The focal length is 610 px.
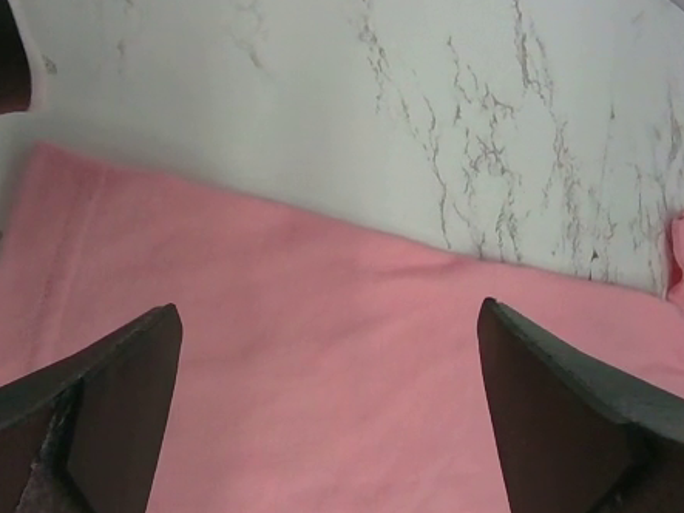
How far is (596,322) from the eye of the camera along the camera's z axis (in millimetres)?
346

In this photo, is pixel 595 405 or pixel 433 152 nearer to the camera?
pixel 595 405

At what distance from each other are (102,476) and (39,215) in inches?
4.53

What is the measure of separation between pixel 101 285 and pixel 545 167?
23.0cm

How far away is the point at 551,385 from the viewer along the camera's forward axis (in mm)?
100

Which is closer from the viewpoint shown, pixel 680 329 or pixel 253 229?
pixel 253 229

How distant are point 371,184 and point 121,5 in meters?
0.118

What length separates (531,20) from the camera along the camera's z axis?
0.311 meters

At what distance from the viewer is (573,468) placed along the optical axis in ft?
0.302

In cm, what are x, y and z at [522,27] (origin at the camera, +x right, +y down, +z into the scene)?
(9.2, -11.7, 30.7)

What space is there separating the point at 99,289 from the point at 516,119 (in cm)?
21.6

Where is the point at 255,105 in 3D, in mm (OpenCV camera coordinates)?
(-33, -57, 227)

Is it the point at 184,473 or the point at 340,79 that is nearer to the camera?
the point at 184,473

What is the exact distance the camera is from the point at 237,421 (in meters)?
0.228

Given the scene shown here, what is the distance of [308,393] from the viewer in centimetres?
24.5

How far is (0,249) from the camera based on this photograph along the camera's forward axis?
0.599 feet

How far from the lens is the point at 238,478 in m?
0.229

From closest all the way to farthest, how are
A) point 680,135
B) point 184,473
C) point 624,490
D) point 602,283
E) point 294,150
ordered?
point 624,490
point 184,473
point 294,150
point 602,283
point 680,135

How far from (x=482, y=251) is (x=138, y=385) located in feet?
0.693

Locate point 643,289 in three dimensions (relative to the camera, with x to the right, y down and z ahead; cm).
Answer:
(18.6, 2.0, 37.5)

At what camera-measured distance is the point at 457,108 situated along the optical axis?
28.4 centimetres

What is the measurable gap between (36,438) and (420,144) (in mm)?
222

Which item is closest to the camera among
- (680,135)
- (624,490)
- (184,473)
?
(624,490)
